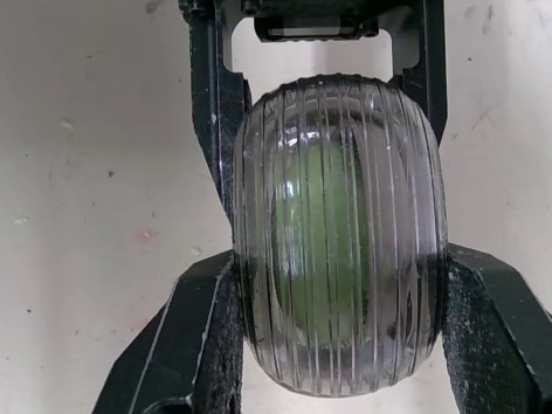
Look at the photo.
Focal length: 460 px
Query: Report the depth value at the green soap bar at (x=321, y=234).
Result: 8.4 cm
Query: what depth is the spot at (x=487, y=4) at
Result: 20.1 cm
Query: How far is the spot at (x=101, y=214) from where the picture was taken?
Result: 19.0 cm
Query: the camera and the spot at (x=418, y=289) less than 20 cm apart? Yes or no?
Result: yes
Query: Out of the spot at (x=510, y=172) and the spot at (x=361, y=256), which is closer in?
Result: the spot at (x=361, y=256)
